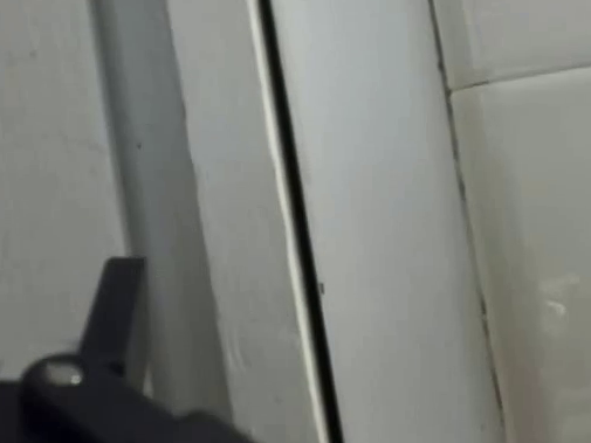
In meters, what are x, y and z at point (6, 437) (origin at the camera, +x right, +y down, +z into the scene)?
(-0.037, 0.028, 0.109)

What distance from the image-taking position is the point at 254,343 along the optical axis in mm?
195

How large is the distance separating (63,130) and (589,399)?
139mm

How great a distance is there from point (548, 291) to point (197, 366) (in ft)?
0.281

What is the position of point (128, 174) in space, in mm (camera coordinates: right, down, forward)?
(-42, -12, 211)

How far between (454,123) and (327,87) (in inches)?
1.28

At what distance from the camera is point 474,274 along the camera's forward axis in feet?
0.709

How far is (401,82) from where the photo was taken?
8.49 inches

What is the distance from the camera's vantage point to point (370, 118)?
0.216 metres

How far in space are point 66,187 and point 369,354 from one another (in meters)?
0.085

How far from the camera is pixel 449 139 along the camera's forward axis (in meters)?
0.216

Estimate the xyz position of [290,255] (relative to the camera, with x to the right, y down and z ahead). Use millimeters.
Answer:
(-1, 8, 196)

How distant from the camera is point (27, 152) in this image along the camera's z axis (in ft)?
0.663

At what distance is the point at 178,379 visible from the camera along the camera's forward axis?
0.689 ft

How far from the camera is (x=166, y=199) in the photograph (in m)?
0.213

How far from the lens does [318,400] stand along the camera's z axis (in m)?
0.204

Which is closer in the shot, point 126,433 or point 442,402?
point 126,433

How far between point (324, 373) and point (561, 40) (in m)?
0.099

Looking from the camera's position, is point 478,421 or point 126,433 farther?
point 478,421
